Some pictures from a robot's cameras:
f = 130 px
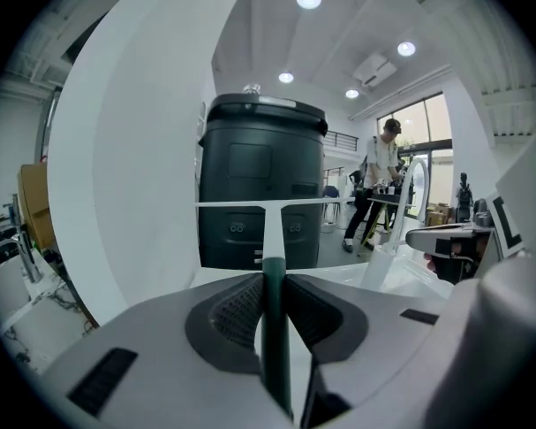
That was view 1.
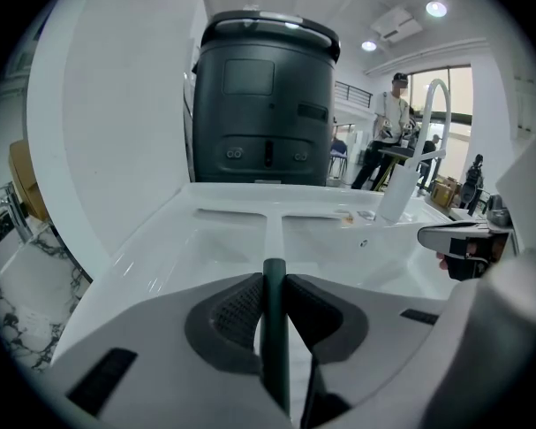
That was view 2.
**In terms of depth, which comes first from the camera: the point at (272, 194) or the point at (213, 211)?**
The point at (213, 211).

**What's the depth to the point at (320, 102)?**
Roughly 355 millimeters.

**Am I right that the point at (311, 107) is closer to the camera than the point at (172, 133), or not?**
No.

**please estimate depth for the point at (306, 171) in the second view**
Roughly 477 millimeters.

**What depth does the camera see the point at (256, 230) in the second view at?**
Roughly 196 millimeters.

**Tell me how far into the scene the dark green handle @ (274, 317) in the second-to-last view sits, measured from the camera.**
Roughly 96 millimeters.

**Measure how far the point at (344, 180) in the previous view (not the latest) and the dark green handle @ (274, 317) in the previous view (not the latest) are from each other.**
Roughly 5834 millimeters.

